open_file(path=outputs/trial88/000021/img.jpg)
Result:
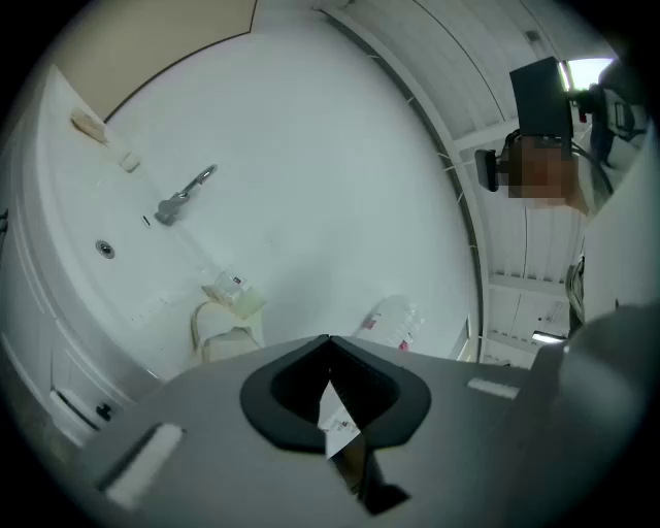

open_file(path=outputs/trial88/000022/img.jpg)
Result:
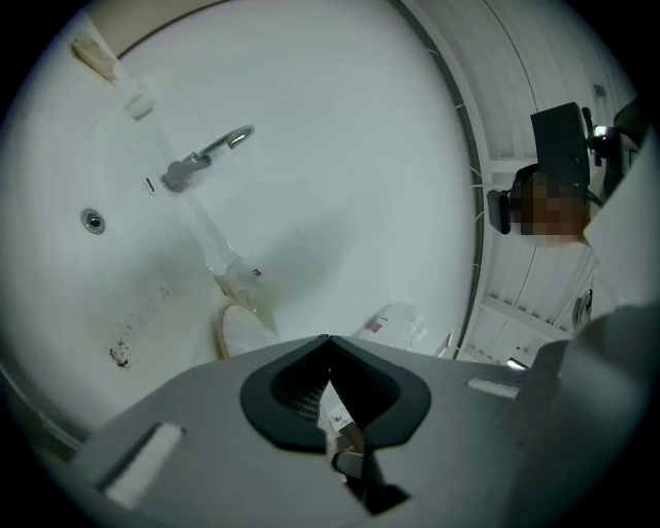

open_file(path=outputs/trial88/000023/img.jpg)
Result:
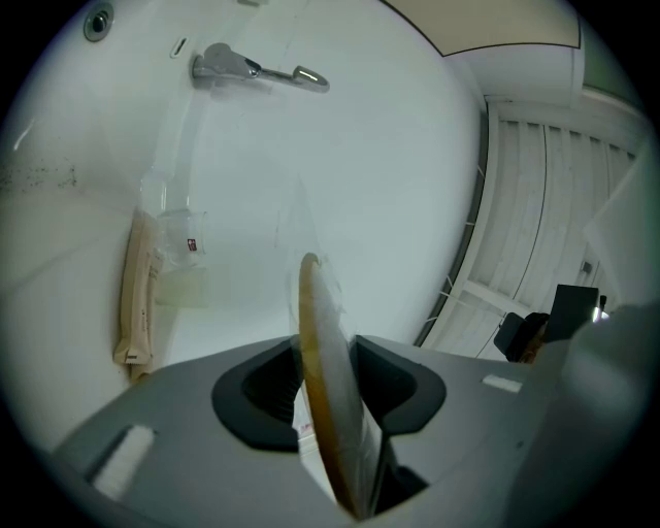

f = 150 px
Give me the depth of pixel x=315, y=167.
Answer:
35.8 centimetres
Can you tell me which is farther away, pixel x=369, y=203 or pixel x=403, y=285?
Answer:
pixel x=403, y=285
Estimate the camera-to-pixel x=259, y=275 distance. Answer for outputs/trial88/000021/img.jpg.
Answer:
55.9 centimetres
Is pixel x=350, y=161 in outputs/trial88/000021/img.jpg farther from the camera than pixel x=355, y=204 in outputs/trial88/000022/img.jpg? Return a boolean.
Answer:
true
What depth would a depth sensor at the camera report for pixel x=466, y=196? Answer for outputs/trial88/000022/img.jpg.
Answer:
99.9 centimetres
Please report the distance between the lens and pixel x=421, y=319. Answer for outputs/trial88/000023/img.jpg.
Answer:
130.6 centimetres
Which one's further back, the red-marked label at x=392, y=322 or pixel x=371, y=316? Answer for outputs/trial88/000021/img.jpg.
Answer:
pixel x=371, y=316
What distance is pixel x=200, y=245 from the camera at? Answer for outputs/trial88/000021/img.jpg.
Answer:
45.5 centimetres
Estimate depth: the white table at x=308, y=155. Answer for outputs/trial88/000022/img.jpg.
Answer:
45.1 centimetres
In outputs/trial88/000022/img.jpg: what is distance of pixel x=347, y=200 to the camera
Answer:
55.6 centimetres
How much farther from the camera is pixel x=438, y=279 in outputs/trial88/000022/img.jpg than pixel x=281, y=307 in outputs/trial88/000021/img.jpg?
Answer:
45.9 centimetres
